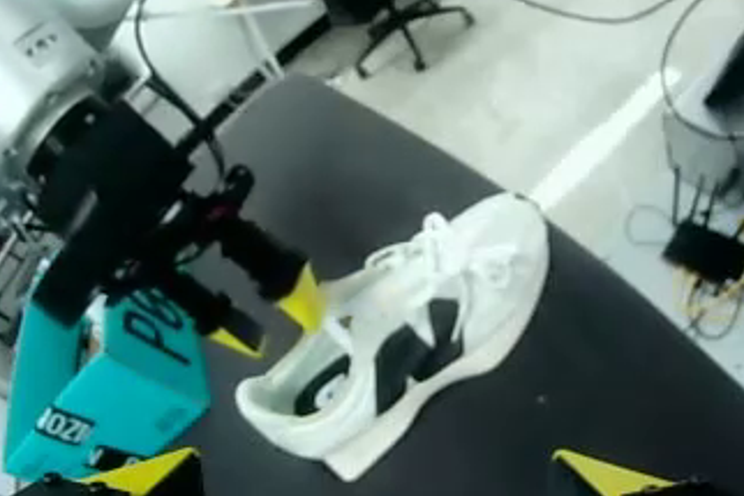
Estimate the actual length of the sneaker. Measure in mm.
283

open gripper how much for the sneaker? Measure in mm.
120

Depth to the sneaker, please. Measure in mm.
364

